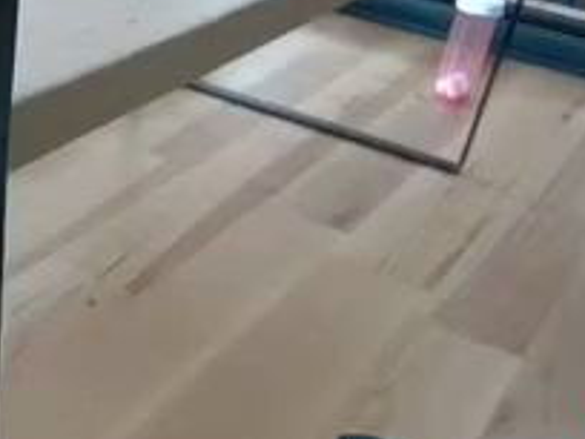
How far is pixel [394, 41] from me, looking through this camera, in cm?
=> Approximately 71.2 centimetres.
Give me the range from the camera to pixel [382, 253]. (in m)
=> Approximately 0.430 metres.
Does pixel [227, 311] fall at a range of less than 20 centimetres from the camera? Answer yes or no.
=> No.
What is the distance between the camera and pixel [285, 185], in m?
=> Approximately 0.472 metres.
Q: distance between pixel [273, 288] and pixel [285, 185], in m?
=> Approximately 0.095 metres.
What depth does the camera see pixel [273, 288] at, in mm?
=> Approximately 387 millimetres.
